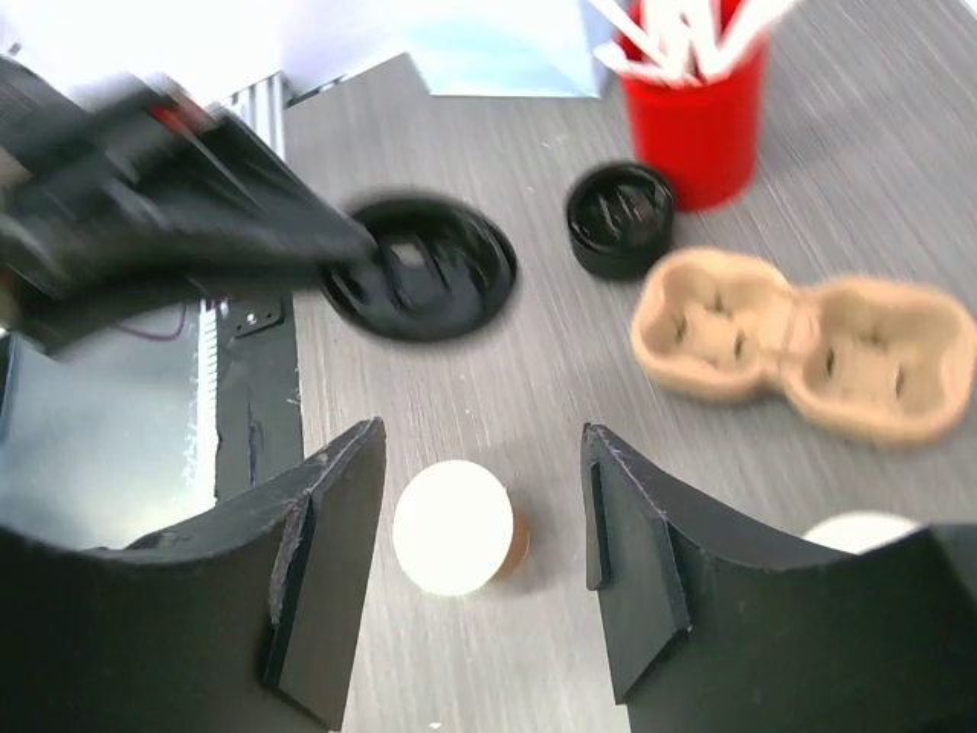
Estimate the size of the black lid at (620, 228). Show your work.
Real size ≈ 9.7 cm
Endpoints: (620, 162), (620, 278)
Size in the image = 278 - 162 = 116 px
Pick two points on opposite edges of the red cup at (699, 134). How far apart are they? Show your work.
Real size ≈ 9.7 cm
Endpoints: (635, 152), (758, 118)
Size in the image = √((758 - 635)² + (152 - 118)²) = 128 px
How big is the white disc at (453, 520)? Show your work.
Real size ≈ 8.9 cm
Endpoints: (453, 461), (453, 594)
Size in the image = 594 - 461 = 133 px
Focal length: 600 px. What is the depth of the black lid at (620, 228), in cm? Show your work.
Depth = focal length · real size / size in the image = 600 · 9.7 / 116 = 50.2 cm
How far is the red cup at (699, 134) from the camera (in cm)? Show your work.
Depth = focal length · real size / size in the image = 600 · 9.7 / 128 = 45.5 cm
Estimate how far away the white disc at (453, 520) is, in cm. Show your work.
Depth = focal length · real size / size in the image = 600 · 8.9 / 133 = 40.2 cm
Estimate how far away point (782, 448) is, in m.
0.446
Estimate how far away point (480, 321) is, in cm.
25.3
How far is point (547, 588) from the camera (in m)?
0.464
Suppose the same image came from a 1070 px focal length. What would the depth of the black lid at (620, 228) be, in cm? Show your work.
Depth = focal length · real size / size in the image = 1070 · 9.7 / 116 = 89.5 cm
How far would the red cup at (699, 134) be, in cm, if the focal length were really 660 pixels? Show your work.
Depth = focal length · real size / size in the image = 660 · 9.7 / 128 = 50.0 cm
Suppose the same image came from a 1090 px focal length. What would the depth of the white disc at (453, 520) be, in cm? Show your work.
Depth = focal length · real size / size in the image = 1090 · 8.9 / 133 = 72.9 cm
